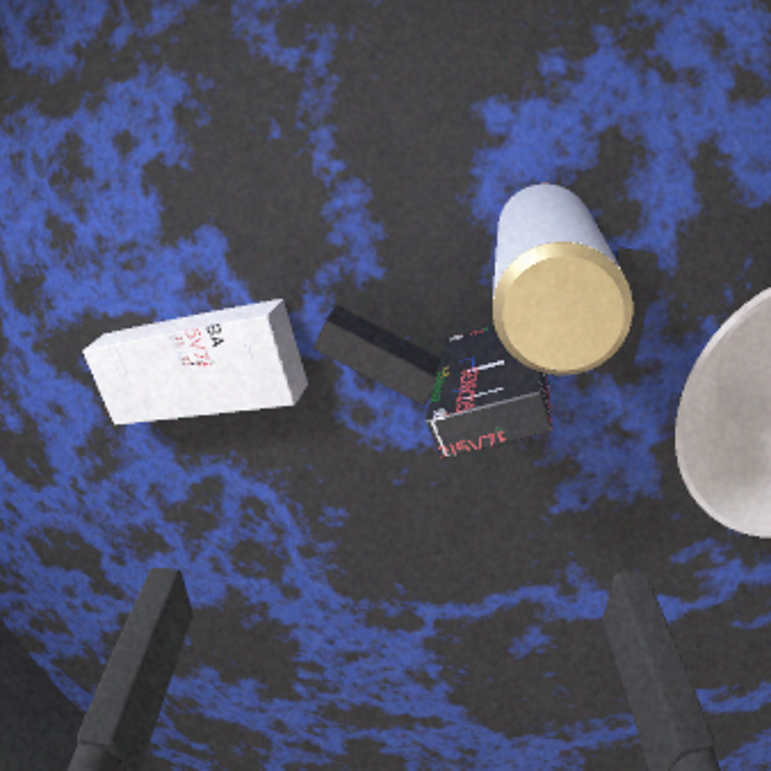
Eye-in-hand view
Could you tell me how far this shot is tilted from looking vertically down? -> 30 degrees
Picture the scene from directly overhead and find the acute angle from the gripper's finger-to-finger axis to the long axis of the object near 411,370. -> 26 degrees
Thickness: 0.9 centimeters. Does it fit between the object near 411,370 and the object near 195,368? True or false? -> True
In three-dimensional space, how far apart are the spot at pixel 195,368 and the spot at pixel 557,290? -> 25.2 centimeters
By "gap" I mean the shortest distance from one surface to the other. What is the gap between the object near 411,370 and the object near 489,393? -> 0.5 centimeters
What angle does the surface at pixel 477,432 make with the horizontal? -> 0 degrees
